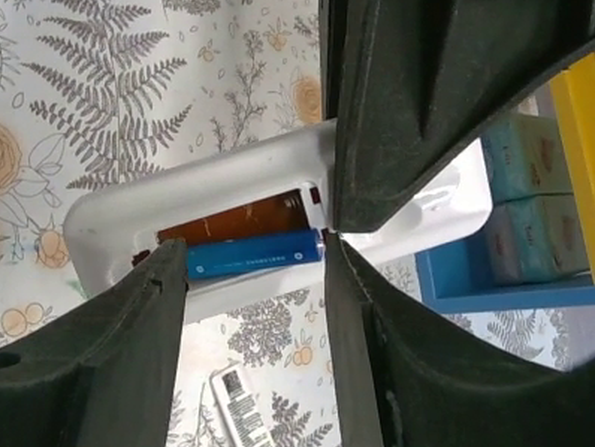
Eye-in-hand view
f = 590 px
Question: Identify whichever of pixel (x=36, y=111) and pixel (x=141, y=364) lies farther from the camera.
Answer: pixel (x=36, y=111)

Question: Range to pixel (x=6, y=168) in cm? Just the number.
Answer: 27.4

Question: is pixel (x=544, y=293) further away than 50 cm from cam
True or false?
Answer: false

